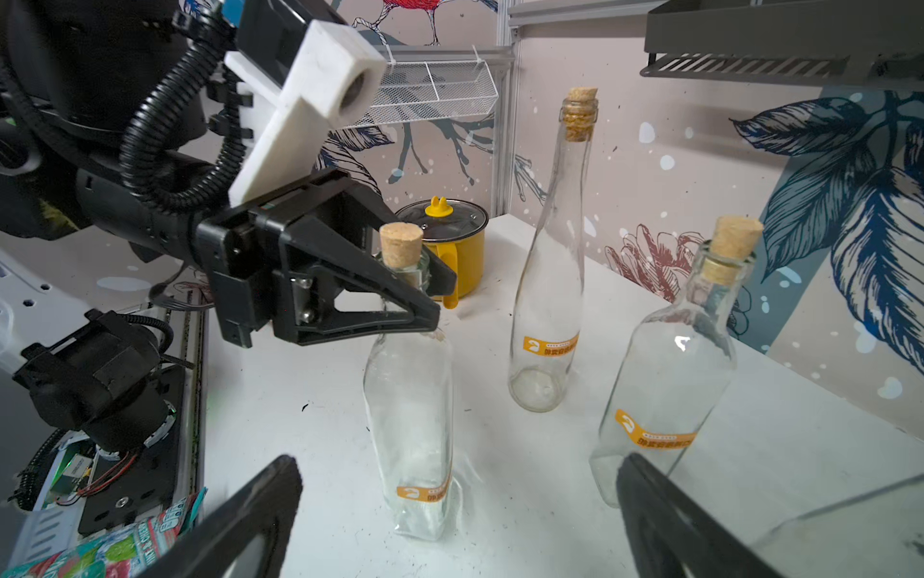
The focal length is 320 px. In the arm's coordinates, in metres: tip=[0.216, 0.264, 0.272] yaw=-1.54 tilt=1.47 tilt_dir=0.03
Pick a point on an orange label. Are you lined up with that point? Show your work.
Orange label: at (422, 492)
Spot straight below the gripper: below the picture
Gap right in the picture ≈ -0.030 m
Gap up in the picture ≈ 0.079 m
Picture right, in the arm's axes = (cos(yaw), sin(yaw)) = (cos(-1.54), sin(-1.54)) = (0.031, -1.000)
Picture up, in the arm's axes = (-sin(yaw), cos(yaw)) = (1.000, 0.031)
Move = gap right × picture right + gap up × picture up = -0.030 × (0.031, -1.000) + 0.079 × (1.000, 0.031) = (0.078, 0.032) m
New position = tip + move = (0.216, 0.264) + (0.078, 0.032) = (0.294, 0.296) m
Distance to move = √(0.078² + 0.032²) = 0.084 m
Lined up (within 0.02 m)? 0.084 ≥ 0.02, so no
